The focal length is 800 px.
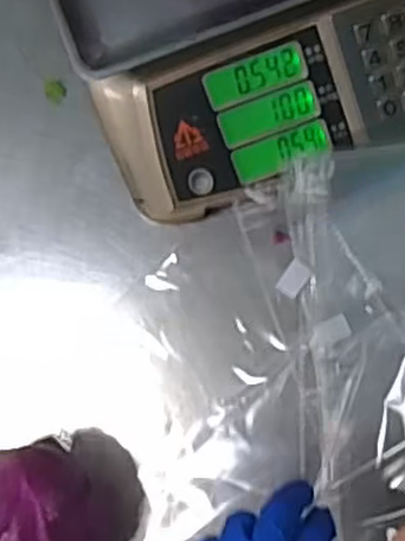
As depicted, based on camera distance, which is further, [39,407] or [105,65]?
[39,407]

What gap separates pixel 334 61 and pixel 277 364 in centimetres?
22.5

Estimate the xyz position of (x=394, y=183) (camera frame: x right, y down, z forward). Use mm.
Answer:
(142, -64, 582)

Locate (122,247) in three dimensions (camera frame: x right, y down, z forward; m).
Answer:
(-0.060, -0.019, 0.626)

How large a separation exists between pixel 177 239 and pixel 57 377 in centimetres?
13.6

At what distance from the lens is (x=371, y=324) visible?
1.927 feet

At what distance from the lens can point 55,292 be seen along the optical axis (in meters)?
0.634

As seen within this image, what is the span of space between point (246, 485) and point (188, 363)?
0.096 m

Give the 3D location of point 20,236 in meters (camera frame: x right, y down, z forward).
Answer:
(-0.138, -0.028, 0.636)

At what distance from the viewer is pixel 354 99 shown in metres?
0.563

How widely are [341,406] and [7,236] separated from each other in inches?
11.13

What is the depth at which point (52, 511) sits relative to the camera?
20.65 inches

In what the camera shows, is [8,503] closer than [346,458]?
Yes

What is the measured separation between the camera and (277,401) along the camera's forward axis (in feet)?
1.972

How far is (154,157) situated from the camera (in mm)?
571

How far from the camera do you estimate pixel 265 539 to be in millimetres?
415

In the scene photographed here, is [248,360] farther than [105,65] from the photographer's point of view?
Yes

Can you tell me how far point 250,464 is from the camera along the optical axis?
1.970 ft

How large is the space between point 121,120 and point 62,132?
0.092 metres

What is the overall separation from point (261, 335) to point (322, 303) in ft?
0.169

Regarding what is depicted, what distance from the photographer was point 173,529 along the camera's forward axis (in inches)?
23.87
